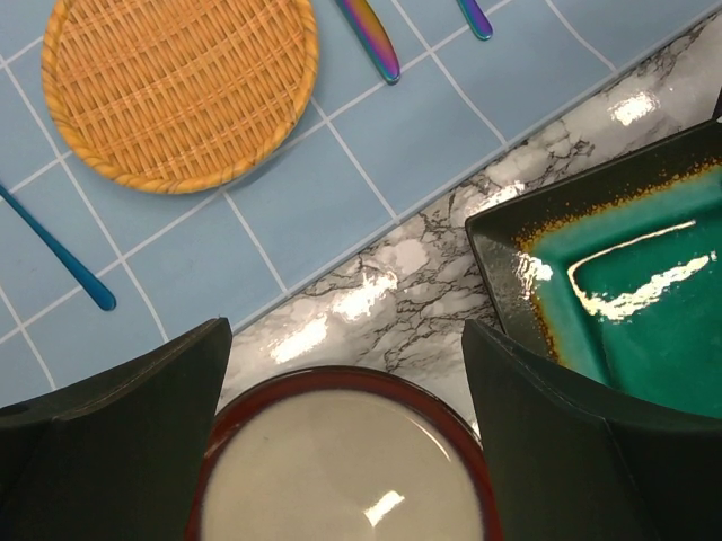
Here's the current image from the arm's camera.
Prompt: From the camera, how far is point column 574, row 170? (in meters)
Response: 0.279 m

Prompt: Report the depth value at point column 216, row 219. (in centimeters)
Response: 28.9 cm

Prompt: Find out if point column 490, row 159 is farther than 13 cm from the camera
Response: Yes

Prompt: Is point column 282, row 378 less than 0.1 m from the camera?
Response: No

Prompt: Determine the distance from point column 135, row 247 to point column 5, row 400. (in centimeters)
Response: 13.3 cm

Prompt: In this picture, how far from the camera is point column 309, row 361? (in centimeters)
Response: 28.1 cm

